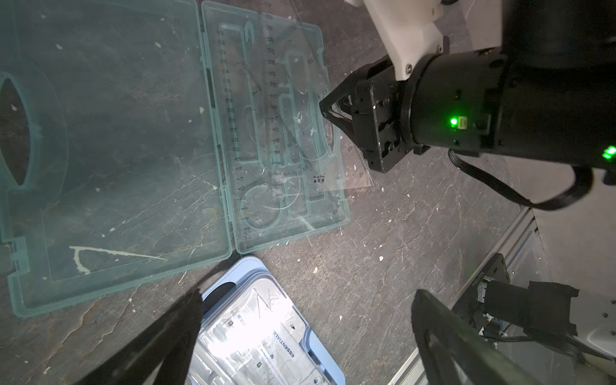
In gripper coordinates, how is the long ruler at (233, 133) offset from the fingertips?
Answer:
Left 8.1 centimeters, up 2.7 centimeters, forward 17.4 centimeters
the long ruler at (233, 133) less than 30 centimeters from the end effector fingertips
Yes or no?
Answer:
Yes
